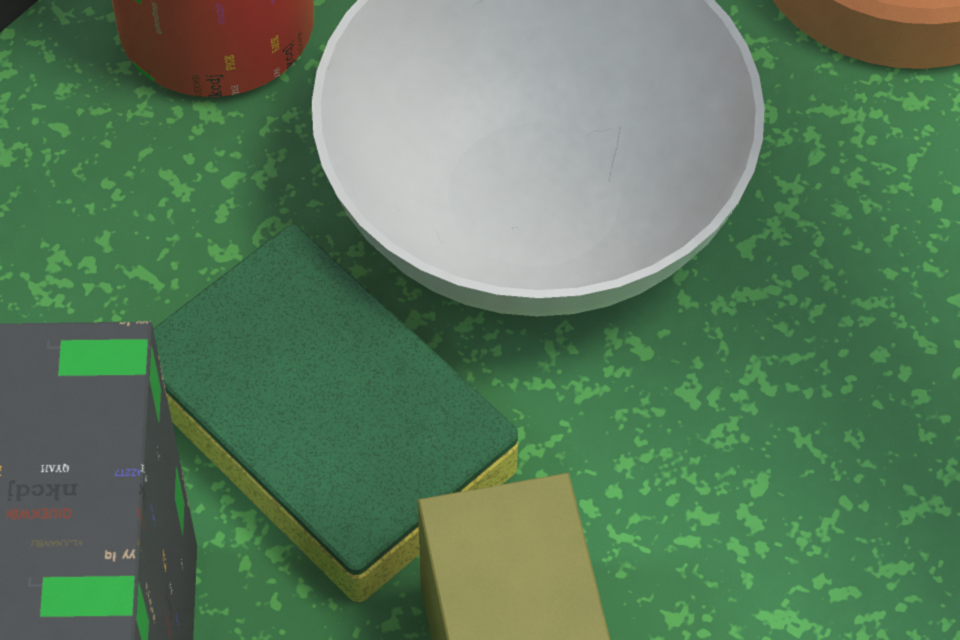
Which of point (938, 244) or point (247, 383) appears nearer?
point (247, 383)

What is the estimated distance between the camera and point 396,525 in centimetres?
82.9

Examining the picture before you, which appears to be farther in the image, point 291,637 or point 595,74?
point 595,74

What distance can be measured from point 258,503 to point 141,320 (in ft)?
0.28

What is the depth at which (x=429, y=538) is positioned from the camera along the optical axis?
78.6 cm

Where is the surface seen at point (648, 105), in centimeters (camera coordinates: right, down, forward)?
(6.1, -7.8, 93.1)

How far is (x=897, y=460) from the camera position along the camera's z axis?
873mm

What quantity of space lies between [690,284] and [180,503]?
8.30 inches

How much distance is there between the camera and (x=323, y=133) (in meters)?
0.87

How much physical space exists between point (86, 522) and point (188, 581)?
0.13 meters

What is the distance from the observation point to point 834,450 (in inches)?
34.46

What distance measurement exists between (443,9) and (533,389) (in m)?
0.14

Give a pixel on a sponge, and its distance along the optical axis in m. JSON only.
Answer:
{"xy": [326, 409], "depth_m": 0.851}

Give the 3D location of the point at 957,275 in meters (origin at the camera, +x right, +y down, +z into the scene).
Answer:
(0.169, -0.016, 0.912)

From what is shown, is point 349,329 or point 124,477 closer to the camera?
point 124,477

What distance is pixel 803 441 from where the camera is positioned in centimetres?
87.7

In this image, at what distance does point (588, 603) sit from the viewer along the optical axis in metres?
0.78

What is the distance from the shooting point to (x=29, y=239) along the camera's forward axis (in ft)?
3.01
